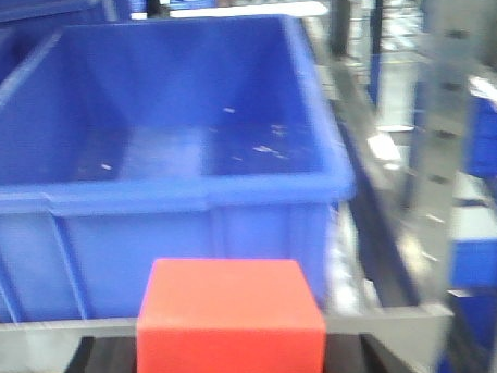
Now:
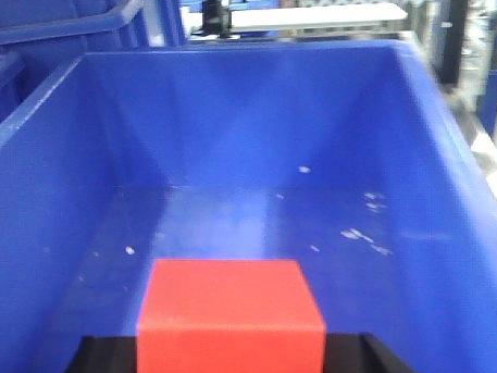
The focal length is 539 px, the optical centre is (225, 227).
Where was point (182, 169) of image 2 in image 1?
[139, 113]
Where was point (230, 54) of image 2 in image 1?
[169, 24]
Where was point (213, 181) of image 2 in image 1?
[163, 122]
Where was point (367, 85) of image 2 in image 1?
[266, 46]
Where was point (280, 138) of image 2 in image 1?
[209, 87]
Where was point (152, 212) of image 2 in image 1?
[120, 144]
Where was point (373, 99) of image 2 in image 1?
[272, 56]
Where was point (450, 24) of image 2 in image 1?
[337, 10]
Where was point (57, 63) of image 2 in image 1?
[42, 36]
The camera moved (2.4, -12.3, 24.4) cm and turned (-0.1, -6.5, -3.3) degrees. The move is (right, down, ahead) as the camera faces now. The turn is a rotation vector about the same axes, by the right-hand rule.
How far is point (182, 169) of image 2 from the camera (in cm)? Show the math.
In image 1: (139, 113)
Lens distortion: small
Corrected for the turn = (139, 113) rotated by (0.1, 6.5, 3.3) degrees = (207, 110)
Parallax in y = 110 - 169 = -59 px
Pixels from centre = 110 - 227 = -117 px
Depth = (focal length · move down - pixels from centre · move ahead) / parallax = (539 · (-12.3) - (-117) · 24.4) / (-59) = (-6629.7 - (-2854.8)) / (-59) = -3774.9 / (-59) = 64.0 cm
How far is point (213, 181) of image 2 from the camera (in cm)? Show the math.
In image 1: (163, 122)
Lens distortion: small
Corrected for the turn = (163, 122) rotated by (0.1, 6.5, 3.3) degrees = (231, 120)
Parallax in y = 120 - 181 = -61 px
Pixels from centre = 120 - 227 = -107 px
Depth = (focal length · move down - pixels from centre · move ahead) / parallax = (539 · (-12.3) - (-107) · 24.4) / (-61) = (-6629.7 - (-2610.8)) / (-61) = -4018.9 / (-61) = 65.9 cm
